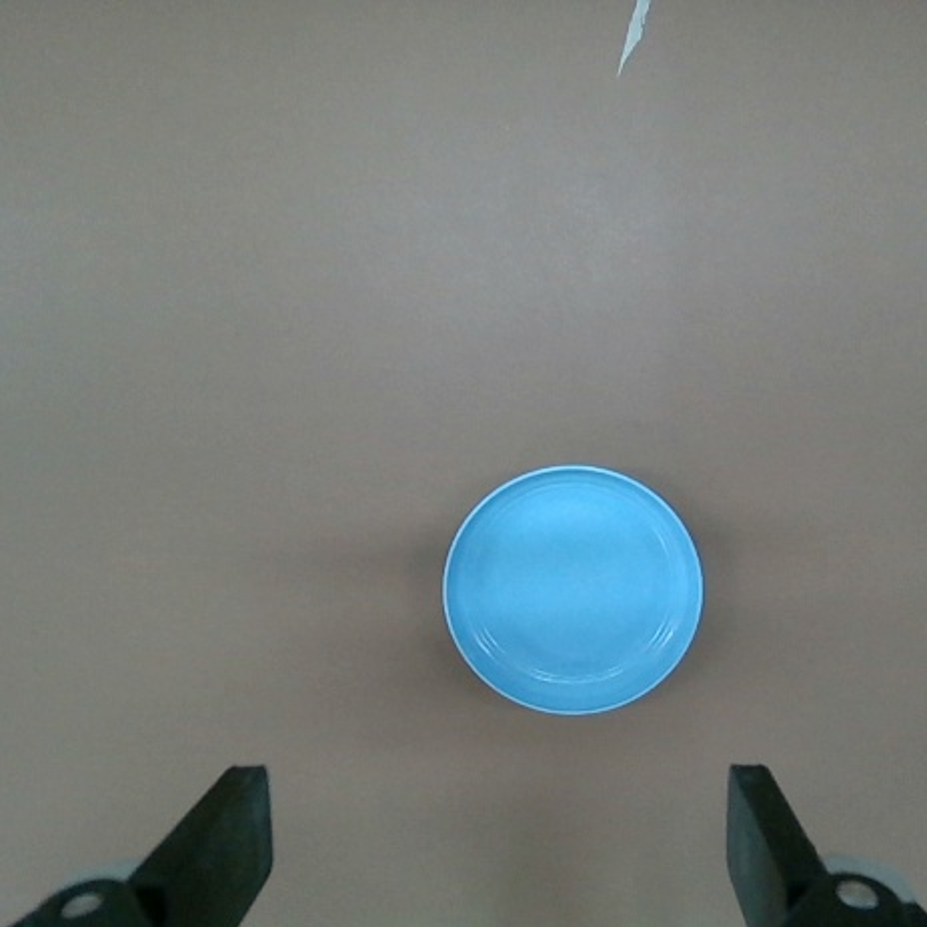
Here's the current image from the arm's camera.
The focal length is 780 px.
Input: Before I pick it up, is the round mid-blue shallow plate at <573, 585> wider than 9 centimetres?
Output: yes
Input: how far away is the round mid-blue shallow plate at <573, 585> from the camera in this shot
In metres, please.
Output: Roughly 0.611 metres from the viewpoint.
